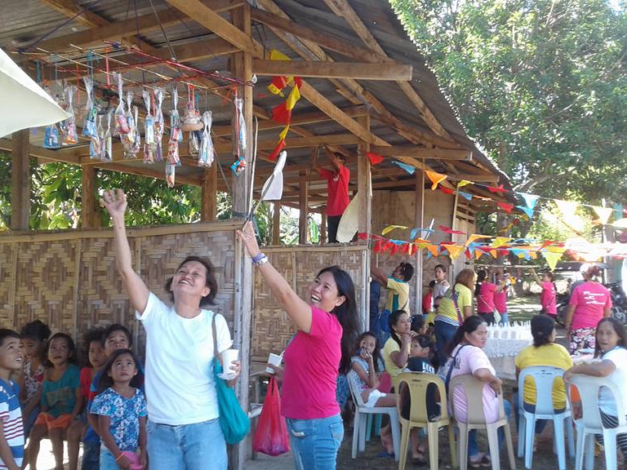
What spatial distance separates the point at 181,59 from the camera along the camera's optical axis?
4563mm

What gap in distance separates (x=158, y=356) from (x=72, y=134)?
1457 millimetres

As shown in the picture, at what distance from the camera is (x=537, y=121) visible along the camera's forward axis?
13.7 metres

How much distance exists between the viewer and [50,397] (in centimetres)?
428

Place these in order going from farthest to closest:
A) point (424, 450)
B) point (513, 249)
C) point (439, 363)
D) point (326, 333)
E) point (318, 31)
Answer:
point (513, 249) > point (439, 363) > point (424, 450) > point (318, 31) > point (326, 333)

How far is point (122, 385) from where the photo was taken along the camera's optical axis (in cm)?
368

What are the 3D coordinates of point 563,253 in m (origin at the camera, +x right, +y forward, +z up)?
(3.44, 8.28, -0.25)

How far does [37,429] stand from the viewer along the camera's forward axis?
4.30 m

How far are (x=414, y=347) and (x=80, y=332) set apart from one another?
9.51 feet

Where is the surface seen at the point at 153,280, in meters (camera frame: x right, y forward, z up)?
(-1.14, 4.27, -0.32)

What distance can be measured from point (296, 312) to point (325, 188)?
33.1ft

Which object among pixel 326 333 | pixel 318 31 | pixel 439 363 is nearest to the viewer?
pixel 326 333

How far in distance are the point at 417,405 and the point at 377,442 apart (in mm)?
1147

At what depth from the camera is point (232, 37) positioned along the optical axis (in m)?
4.19

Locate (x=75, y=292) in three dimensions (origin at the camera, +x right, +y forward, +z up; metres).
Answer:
(-1.81, 4.52, -0.44)

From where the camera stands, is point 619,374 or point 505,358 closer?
point 619,374

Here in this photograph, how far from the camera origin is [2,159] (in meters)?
8.16

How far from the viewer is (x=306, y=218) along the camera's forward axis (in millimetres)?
9648

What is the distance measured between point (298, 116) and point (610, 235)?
15848mm

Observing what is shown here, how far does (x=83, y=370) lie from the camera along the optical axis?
426cm

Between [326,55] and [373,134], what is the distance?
9.27 feet

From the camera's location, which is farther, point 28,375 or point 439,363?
point 439,363

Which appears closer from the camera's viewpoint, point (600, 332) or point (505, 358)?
point (600, 332)
